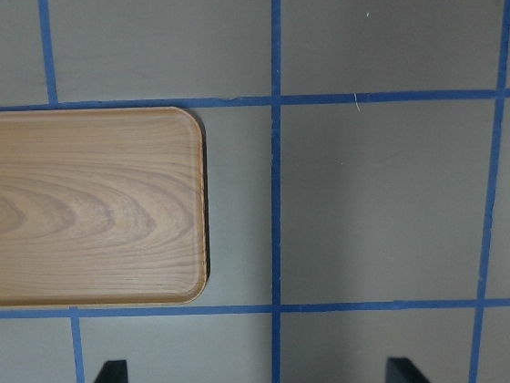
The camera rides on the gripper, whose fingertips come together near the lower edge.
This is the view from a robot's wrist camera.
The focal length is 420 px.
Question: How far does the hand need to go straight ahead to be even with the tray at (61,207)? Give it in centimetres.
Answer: Estimated 32.6 cm.

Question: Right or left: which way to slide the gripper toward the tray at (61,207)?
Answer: Left, judging by the image.

